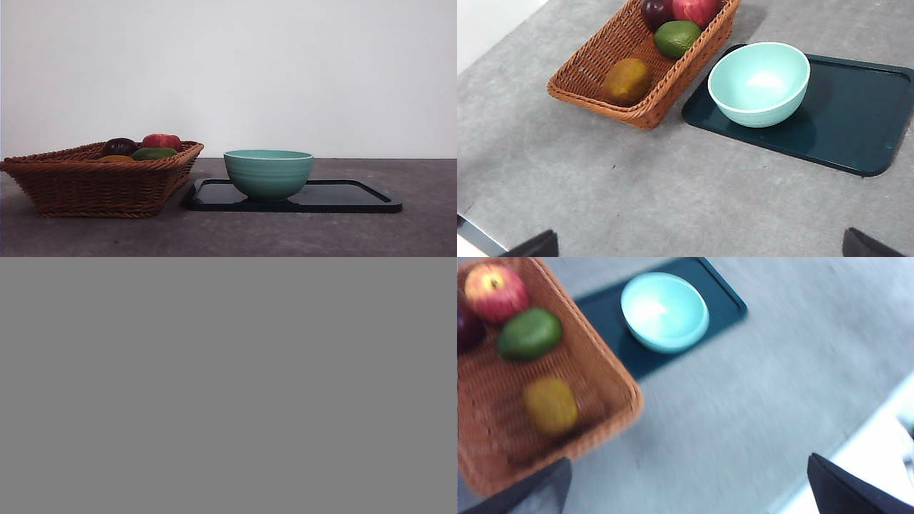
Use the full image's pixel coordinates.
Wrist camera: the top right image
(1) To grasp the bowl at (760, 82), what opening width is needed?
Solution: Approximately 4.6 inches.
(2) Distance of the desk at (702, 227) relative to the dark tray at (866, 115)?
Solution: Approximately 8.9 inches.
